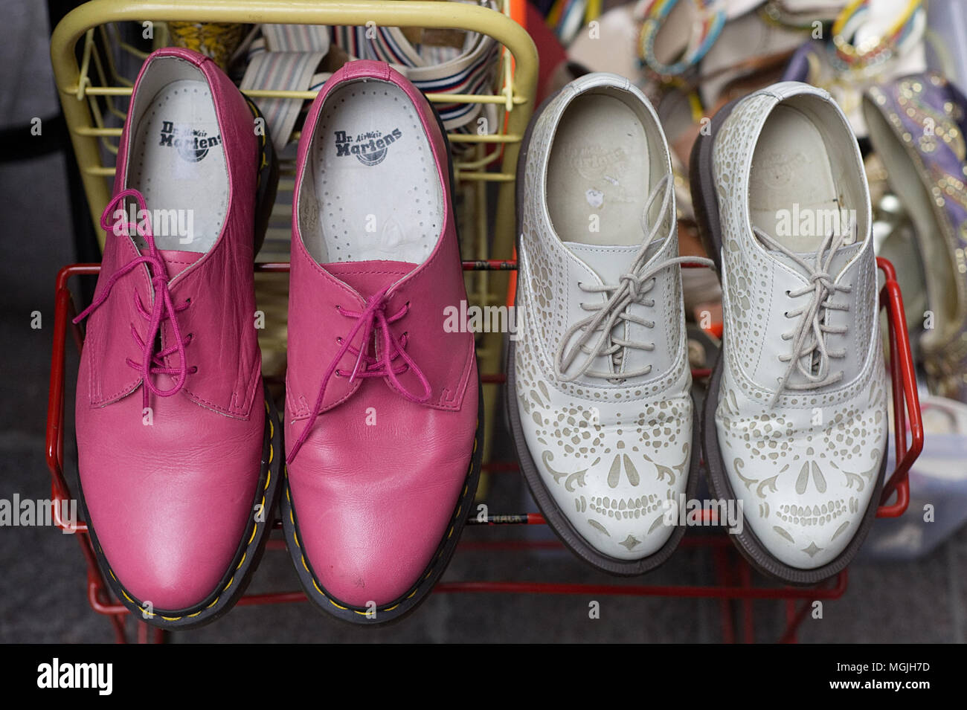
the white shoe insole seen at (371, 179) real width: 9 centimetres
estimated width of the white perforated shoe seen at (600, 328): 9 centimetres
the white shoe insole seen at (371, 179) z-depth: 54 centimetres
